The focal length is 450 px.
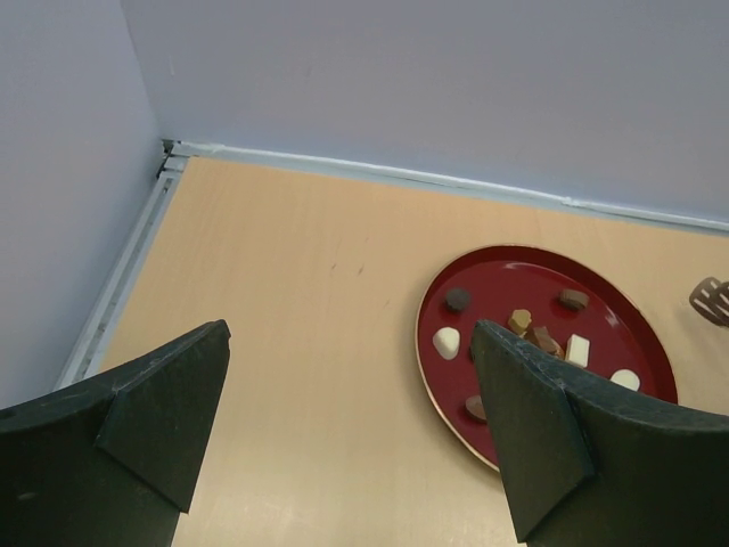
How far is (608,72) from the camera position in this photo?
1.751 feet

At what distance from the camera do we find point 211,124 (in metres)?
0.63

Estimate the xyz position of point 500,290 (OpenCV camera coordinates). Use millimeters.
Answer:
(167, 13, 561)

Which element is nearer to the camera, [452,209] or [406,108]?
[406,108]

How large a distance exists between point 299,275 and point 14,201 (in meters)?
0.28

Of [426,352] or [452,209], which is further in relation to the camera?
[452,209]

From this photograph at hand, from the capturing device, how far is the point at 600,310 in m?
0.56

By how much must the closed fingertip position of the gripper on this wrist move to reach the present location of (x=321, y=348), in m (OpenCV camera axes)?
(-0.044, 0.058, 0.335)

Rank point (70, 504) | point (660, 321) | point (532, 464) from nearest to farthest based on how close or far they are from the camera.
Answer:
point (70, 504) → point (532, 464) → point (660, 321)

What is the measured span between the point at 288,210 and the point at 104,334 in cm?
26.0

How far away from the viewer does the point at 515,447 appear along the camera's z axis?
0.366 ft

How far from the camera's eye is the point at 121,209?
552mm

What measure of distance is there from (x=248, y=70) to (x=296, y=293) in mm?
291

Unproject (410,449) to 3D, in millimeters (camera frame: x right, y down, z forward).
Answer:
(42, 167, 437)

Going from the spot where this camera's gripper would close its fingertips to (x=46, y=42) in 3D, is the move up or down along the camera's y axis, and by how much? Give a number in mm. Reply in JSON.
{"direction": "up", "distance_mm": 226}

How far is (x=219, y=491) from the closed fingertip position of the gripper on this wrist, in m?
0.32

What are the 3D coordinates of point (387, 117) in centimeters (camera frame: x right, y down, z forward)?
(2.7, -21.9, 60.3)

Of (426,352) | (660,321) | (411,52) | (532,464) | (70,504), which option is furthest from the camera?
(660,321)

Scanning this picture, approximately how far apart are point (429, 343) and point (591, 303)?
9.04 inches

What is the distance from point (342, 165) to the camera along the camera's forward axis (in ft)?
2.17

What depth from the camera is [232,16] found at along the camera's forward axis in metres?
0.51

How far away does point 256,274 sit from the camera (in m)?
0.53

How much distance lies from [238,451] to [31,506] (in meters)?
0.38

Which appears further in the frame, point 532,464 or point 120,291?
point 120,291

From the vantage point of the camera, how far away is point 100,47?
472 millimetres

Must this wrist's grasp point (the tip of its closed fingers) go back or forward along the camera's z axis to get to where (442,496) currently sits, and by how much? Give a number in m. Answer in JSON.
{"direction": "forward", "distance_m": 0.267}

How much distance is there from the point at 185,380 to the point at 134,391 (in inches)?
0.94
